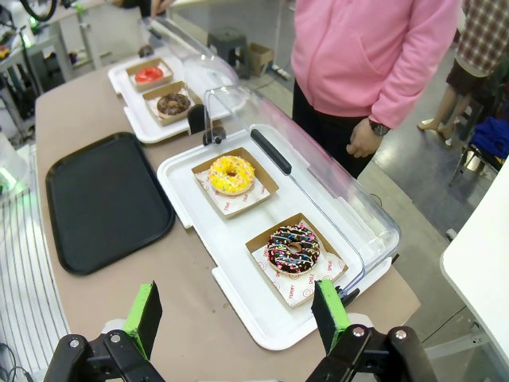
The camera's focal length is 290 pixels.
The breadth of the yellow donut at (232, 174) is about 0.09 m.
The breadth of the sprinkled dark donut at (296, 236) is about 0.09 m.
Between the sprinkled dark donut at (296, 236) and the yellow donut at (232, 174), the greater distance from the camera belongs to the yellow donut.
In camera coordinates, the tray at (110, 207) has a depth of 0.57 m.
